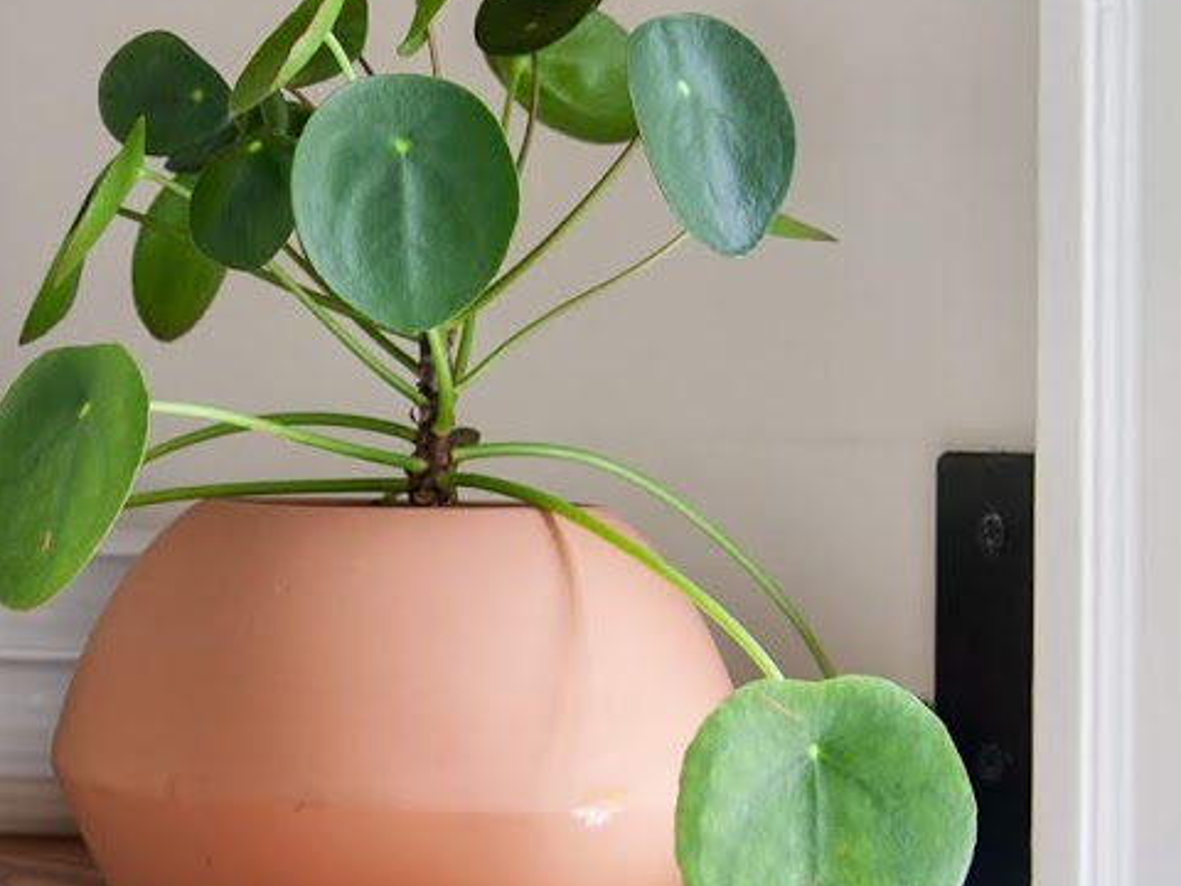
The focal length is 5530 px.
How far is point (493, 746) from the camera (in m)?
1.34
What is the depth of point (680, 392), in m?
1.52
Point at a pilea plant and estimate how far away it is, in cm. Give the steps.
Position in the image: (429, 350)
Edge pixels: (99, 183), (973, 810)
Size in the image = √((973 - 99)² + (810 - 183)²) = 1076 px
Physical size ≈ 25.9 cm
Distance from the camera = focal length · physical size / size in the image = 5530 · 25.9 / 1076 = 133.1 cm
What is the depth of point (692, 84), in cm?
132.0
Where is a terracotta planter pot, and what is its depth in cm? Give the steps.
Position in the image: (389, 739)
Edge pixels: (60, 732), (690, 739)
Size in the image = √((690 - 60)² + (739 - 732)²) = 630 px
Physical size ≈ 15.4 cm
Distance from the camera = focal length · physical size / size in the image = 5530 · 15.4 / 630 = 135.2 cm
